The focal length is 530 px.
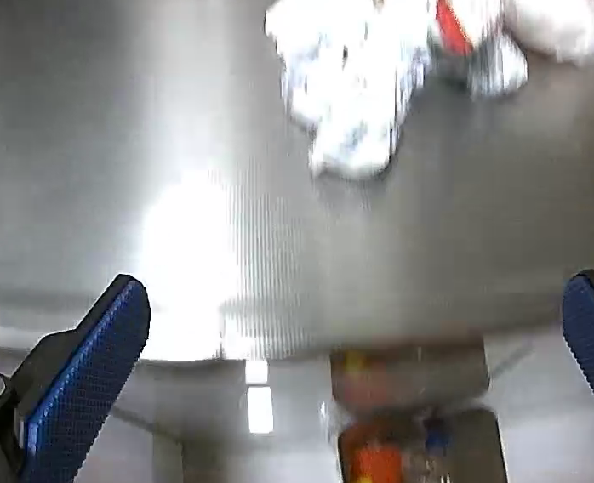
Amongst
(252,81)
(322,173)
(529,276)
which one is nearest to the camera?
(529,276)

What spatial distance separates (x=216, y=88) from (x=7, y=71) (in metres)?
0.127

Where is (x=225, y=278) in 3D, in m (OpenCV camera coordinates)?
(-0.027, 0.015, 0.199)

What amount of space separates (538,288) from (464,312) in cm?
3.3

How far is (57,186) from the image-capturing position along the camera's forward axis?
0.713 ft

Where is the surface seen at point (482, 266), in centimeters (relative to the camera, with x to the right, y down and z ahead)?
(7.2, 1.2, 19.9)

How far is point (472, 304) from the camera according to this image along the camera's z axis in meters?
0.192

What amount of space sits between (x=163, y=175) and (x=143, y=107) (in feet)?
0.140

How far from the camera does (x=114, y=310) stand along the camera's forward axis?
0.326 ft

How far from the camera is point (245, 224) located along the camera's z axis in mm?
209

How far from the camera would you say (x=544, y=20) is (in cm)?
22.0

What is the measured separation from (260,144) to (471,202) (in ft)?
0.311

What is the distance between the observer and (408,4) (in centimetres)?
23.1

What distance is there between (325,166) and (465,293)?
0.252 feet

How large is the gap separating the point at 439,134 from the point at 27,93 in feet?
0.692

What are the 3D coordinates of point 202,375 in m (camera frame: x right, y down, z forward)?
(-0.036, 0.051, 0.191)

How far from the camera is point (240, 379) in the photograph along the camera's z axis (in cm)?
19.3

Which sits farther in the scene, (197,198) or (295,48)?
(295,48)

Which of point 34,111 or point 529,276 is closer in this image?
point 529,276

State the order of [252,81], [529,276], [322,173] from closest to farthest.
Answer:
[529,276] → [322,173] → [252,81]

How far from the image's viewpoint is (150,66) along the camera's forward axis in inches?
9.85

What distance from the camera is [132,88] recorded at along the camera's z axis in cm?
24.4
